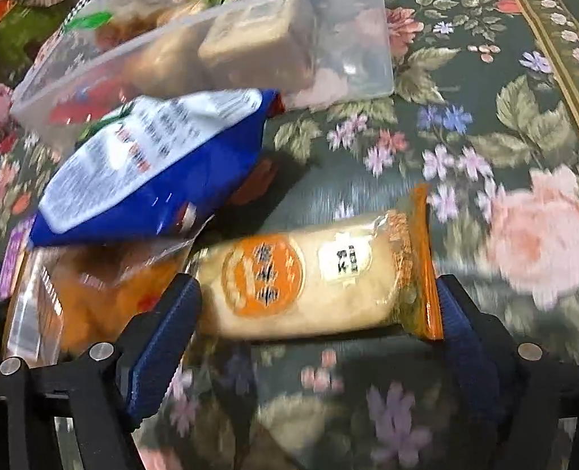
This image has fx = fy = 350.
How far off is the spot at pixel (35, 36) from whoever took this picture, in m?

1.001

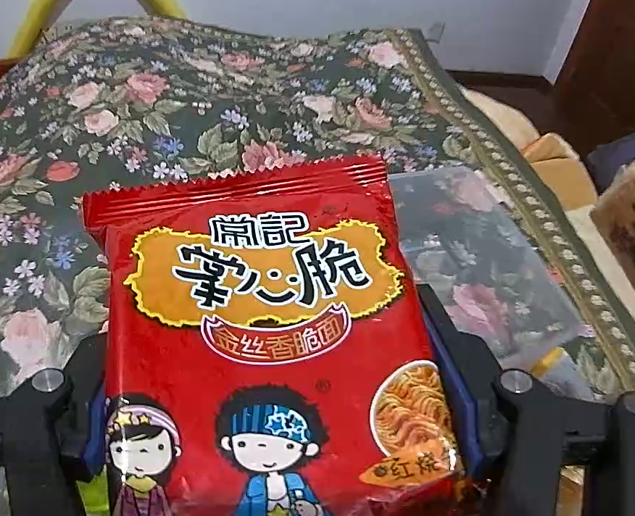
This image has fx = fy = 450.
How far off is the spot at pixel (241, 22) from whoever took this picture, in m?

1.275

